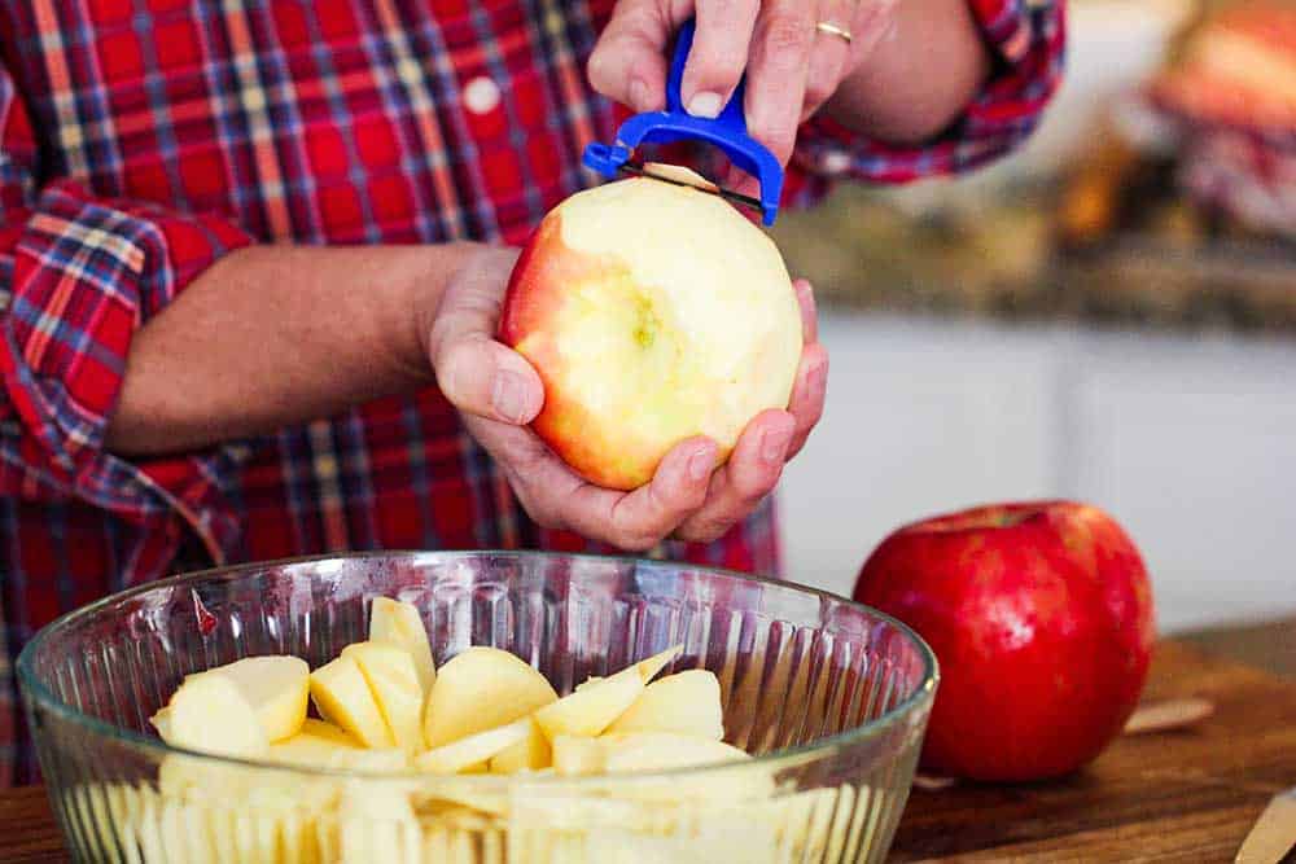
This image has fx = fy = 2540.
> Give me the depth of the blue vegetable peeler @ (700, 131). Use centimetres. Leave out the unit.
76.2
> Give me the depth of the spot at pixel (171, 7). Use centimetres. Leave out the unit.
96.9
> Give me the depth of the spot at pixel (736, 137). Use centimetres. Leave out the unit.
76.9
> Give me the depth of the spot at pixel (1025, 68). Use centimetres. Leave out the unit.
102.0
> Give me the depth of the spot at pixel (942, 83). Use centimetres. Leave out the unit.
101.0
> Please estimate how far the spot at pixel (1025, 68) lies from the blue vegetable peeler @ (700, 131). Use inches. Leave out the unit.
11.7
